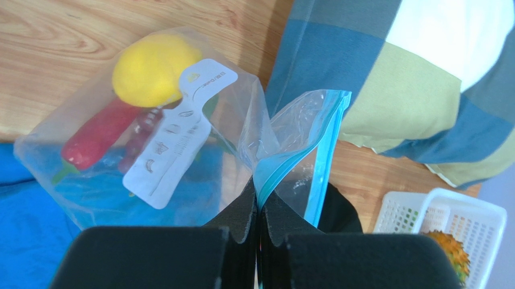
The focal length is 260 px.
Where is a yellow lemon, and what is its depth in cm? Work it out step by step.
Position in the image: (154, 69)
Edges: (135, 106), (173, 34)
Apparent size = √((173 − 135)² + (106 − 34)²) = 81 px
Actual size ≈ 8.3 cm
Distance from the camera = focal length × actual size ÷ apparent size = 260 × 8.3 ÷ 81 = 26.6 cm
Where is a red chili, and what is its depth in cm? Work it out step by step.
Position in the image: (97, 135)
Edges: (52, 182), (128, 104)
Apparent size = √((128 − 52)² + (182 − 104)²) = 109 px
Actual size ≈ 10.9 cm
Distance from the camera = focal length × actual size ÷ apparent size = 260 × 10.9 ÷ 109 = 26.0 cm
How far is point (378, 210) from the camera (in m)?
0.540
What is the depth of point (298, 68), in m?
0.297
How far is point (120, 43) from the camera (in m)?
0.287
